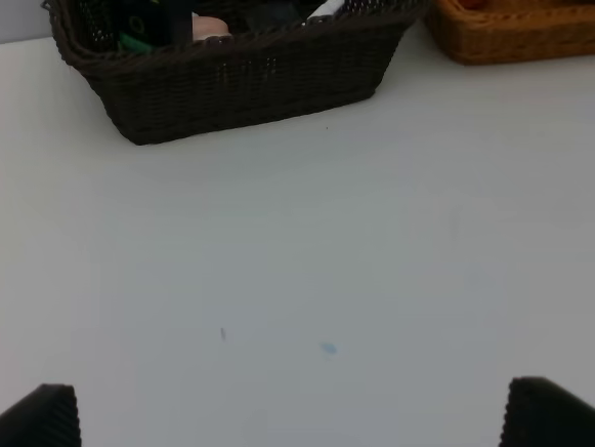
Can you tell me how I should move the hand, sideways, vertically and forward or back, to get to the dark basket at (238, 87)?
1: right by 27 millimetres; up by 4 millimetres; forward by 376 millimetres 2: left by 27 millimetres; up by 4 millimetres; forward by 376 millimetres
2
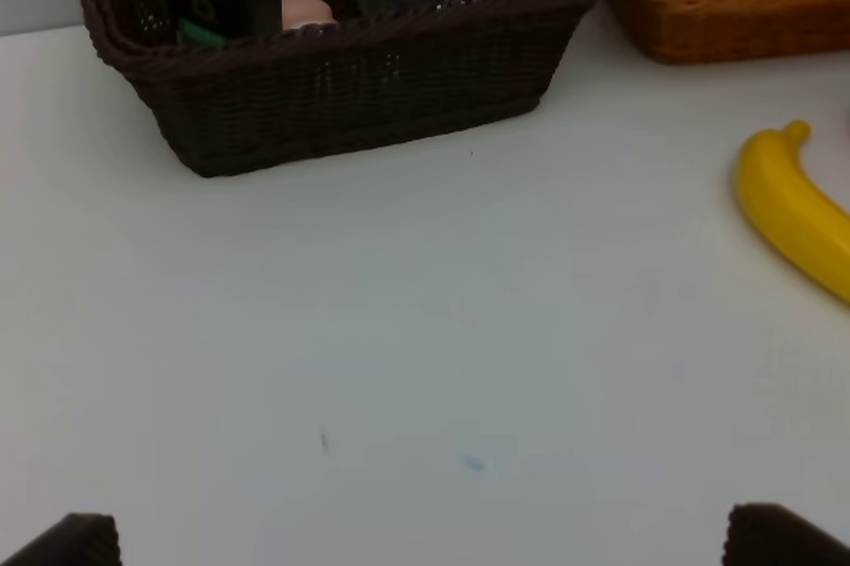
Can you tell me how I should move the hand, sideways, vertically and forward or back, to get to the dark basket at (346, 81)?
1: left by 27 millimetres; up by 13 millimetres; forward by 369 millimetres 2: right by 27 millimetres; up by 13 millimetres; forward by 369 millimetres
1
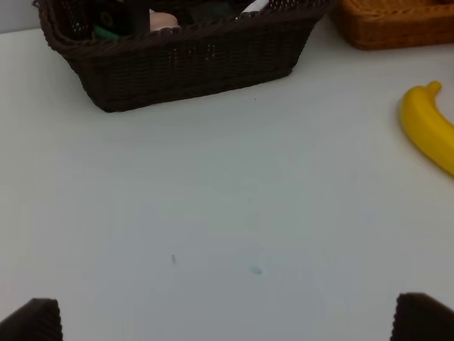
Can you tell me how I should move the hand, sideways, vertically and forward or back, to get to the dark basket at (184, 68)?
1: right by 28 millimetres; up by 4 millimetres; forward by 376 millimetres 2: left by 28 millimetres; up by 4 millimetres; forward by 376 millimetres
2
